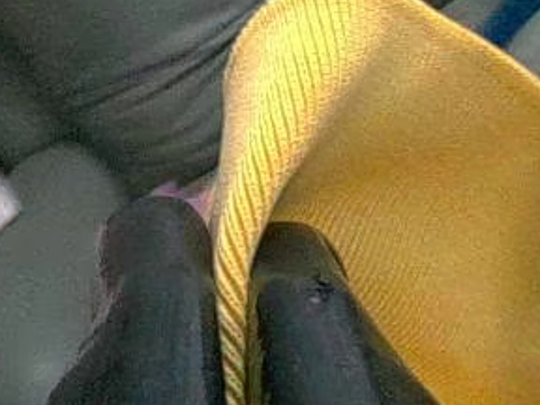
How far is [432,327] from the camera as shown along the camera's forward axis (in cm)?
12.0

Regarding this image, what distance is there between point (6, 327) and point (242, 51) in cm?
84.5

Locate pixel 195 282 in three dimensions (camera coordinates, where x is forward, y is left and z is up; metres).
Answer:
(0.071, 0.007, -0.007)

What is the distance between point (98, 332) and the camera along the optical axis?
6.8cm

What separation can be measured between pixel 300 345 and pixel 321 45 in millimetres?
37

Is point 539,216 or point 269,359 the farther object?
point 539,216

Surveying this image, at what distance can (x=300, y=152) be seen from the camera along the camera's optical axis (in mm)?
86

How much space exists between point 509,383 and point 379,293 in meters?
0.03

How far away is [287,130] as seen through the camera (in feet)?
0.27

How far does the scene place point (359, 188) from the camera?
0.11 metres

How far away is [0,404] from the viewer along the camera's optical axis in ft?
2.62

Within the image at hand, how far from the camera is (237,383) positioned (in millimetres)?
70

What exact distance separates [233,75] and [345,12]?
0.048 feet

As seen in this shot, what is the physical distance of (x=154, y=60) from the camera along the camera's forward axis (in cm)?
112.6

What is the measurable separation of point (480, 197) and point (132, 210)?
5.4cm

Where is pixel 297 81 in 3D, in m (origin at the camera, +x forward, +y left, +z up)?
(0.085, -0.003, 0.013)

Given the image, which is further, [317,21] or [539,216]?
[539,216]

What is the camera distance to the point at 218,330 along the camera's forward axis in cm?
6.9

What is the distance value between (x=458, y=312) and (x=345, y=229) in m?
0.03

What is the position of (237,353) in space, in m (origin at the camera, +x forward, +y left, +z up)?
(0.071, 0.003, -0.014)
